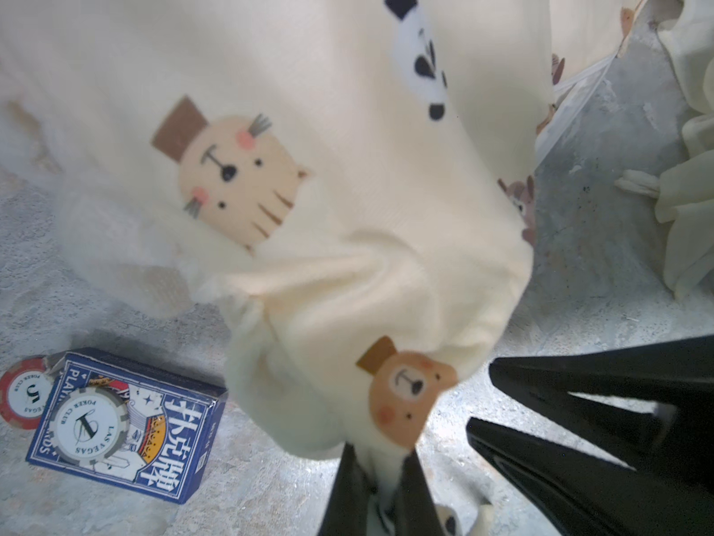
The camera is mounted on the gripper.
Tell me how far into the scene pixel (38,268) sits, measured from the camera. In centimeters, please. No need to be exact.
about 20 cm
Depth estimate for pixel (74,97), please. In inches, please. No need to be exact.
about 3 in
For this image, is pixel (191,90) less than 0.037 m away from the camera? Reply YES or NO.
NO
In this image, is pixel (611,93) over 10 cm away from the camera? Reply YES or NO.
YES
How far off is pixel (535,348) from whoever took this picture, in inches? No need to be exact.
about 8 in
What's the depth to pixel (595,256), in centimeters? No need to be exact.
about 22 cm
